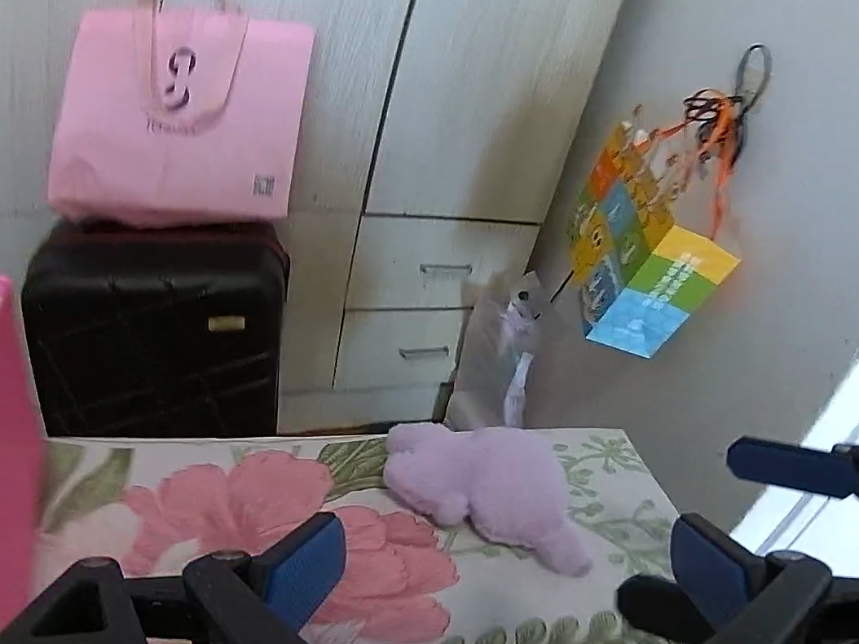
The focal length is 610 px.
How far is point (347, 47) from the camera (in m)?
0.745
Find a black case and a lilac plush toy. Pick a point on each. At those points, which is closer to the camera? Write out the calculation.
Black case: pixel (149, 331), depth ≈ 64.7 cm
Lilac plush toy: pixel (497, 478), depth ≈ 31.4 cm
Compare the depths: 31.4 < 64.7
Answer: lilac plush toy
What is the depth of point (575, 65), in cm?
91.2
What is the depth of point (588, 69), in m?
0.923
